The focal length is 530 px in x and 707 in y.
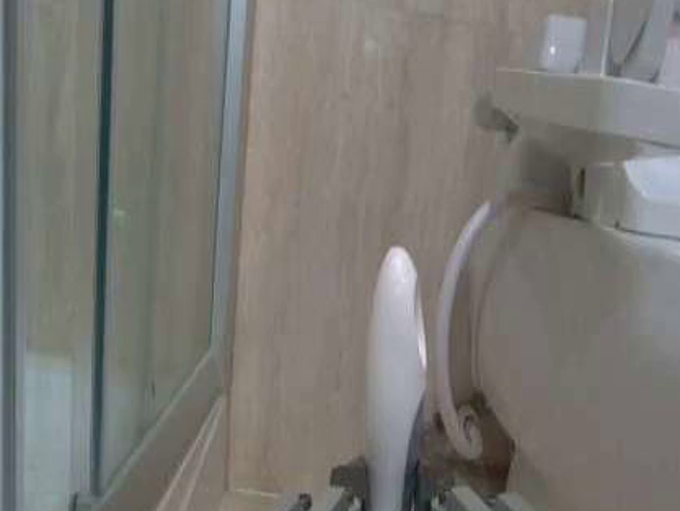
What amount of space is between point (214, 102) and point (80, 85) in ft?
1.08

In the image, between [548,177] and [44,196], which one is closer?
[44,196]

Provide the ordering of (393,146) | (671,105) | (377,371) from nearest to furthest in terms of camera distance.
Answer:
(377,371) → (671,105) → (393,146)

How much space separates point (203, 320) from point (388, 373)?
0.60 meters

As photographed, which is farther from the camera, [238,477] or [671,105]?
[238,477]

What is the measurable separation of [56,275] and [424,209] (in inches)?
20.08

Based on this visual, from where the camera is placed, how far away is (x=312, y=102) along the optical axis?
2.545ft

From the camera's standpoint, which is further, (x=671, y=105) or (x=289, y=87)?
(x=289, y=87)

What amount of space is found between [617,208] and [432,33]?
40.6 cm

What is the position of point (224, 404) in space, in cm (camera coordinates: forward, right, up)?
(78.3, -17.1, -16.7)

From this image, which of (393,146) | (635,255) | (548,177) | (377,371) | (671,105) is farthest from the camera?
(393,146)

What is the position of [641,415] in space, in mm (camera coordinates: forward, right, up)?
(324, 197, -78)

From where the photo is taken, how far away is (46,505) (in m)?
0.38

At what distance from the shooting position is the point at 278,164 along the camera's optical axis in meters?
0.78

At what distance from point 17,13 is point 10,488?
234mm

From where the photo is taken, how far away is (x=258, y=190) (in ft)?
2.58

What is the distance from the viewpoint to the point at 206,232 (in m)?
0.76

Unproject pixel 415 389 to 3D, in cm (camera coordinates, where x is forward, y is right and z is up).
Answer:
(18.4, 2.7, -3.6)

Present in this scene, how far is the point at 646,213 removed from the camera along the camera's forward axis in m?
0.42

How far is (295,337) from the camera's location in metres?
0.80

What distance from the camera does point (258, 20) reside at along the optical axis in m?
0.78

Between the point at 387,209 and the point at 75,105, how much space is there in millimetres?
461

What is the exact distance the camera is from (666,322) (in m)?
0.32
